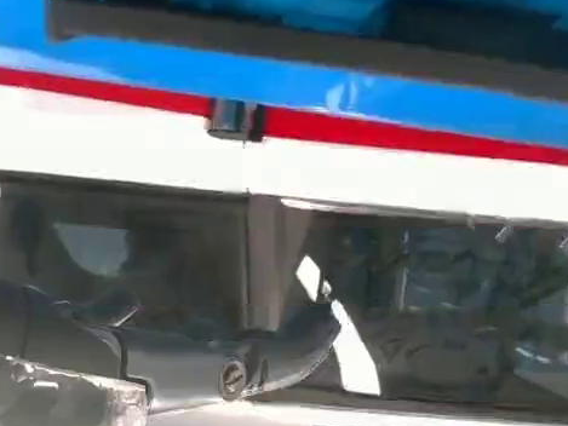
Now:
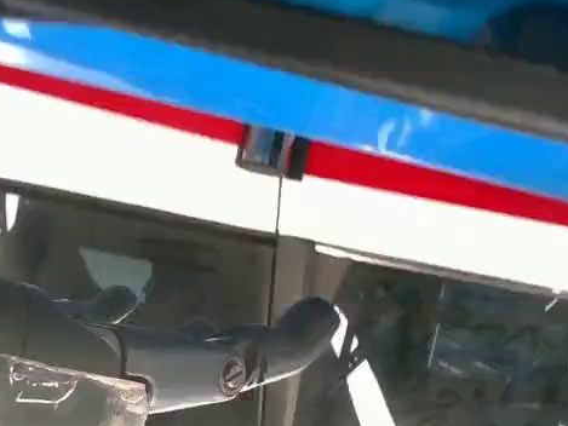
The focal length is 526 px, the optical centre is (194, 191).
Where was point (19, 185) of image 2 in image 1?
[6, 173]
